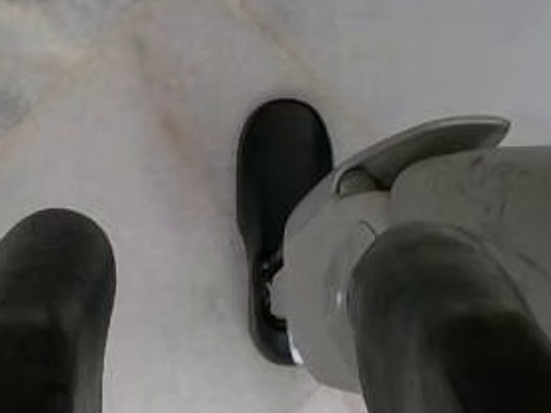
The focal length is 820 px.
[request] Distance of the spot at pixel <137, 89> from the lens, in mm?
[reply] The spot at pixel <137, 89> lies at roughly 615mm from the camera.
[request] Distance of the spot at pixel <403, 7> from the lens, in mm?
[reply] The spot at pixel <403, 7> lies at roughly 624mm from the camera.
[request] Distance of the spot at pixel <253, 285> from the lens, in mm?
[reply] The spot at pixel <253, 285> lies at roughly 621mm from the camera.
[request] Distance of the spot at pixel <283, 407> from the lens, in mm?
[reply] The spot at pixel <283, 407> lies at roughly 650mm from the camera.
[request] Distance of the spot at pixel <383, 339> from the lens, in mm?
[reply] The spot at pixel <383, 339> lies at roughly 95mm from the camera.
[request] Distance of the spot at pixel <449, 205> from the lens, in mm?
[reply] The spot at pixel <449, 205> lies at roughly 224mm from the camera.
